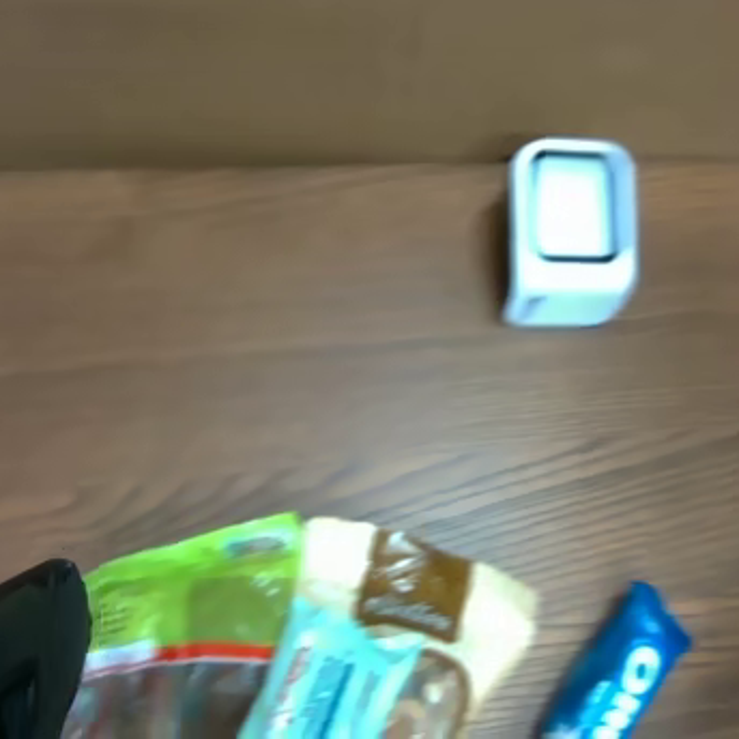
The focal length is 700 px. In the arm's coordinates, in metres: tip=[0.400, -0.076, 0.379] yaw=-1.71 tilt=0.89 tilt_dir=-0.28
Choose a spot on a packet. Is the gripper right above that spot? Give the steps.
Packet: at (187, 598)
Spot straight below the gripper: (336, 649)
Gap right in the image ≈ -0.086 m
Gap up in the image ≈ 0.025 m
Image right, in the arm's axes = (cos(yaw), sin(yaw)) = (cos(-1.71), sin(-1.71)) = (-0.139, -0.990)
Image up, in the arm's axes = (-sin(yaw), cos(yaw)) = (0.990, -0.139)
Move = gap right · image right + gap up · image up = -0.086 · (-0.139, -0.990) + 0.025 · (0.990, -0.139) = (0.037, 0.082) m
New position = tip + move = (0.400, -0.076) + (0.037, 0.082) = (0.437, 0.006) m
Distance to move = √(0.037² + 0.082²) = 0.090 m
Lined up (within 0.02 m)? 0.090 ≥ 0.02, so no
